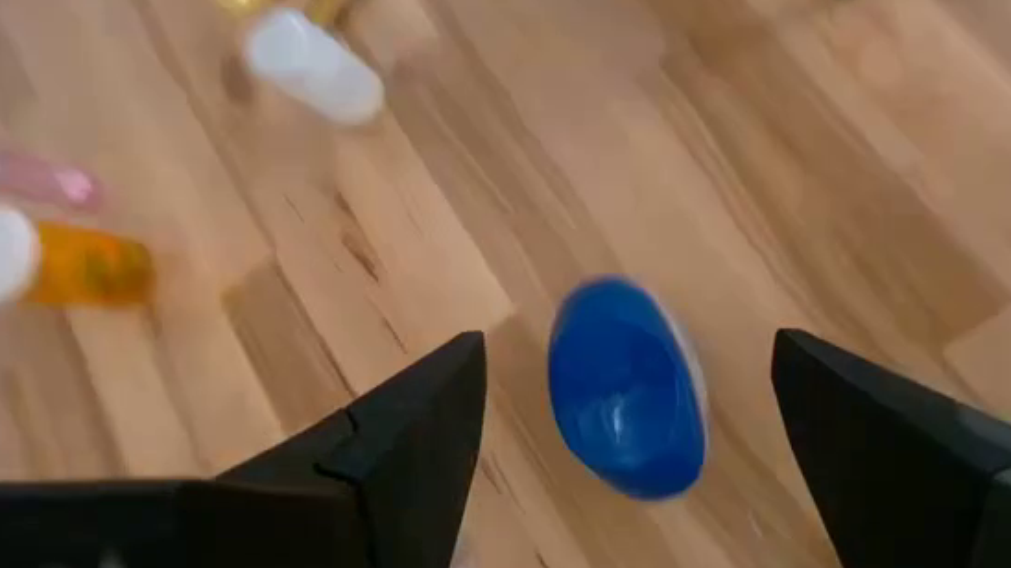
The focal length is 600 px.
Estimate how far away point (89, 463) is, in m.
0.31
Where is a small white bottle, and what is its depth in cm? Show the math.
Position in the image: (297, 58)
Endpoints: (254, 25), (373, 115)
Span in pixels = √((373 - 254)² + (115 - 25)²) = 149 px
Actual span ≈ 6.6 cm
Distance = focal length × actual span / span in pixels = 600 × 6.6 / 149 = 26.6 cm
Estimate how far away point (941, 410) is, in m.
0.07
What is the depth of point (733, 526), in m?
0.24
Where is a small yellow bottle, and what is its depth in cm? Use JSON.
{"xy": [50, 262], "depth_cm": 27.3}
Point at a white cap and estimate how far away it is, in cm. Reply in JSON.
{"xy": [10, 244], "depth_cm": 26.2}
